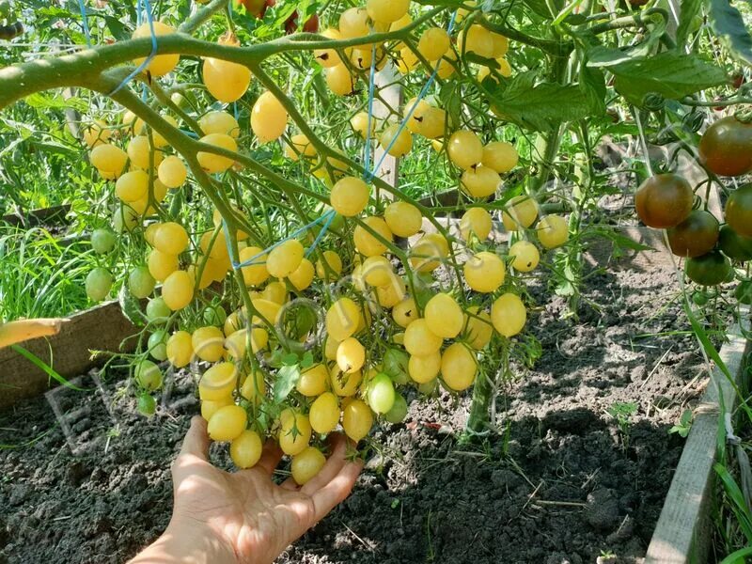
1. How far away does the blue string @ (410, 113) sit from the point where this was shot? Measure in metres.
0.848
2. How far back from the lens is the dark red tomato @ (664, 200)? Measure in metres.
0.903
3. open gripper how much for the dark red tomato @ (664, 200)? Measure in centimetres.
4.7
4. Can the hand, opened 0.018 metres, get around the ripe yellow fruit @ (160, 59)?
No.
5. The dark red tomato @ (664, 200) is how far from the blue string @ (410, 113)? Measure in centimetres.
23.7
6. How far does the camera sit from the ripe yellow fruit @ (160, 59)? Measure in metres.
0.717
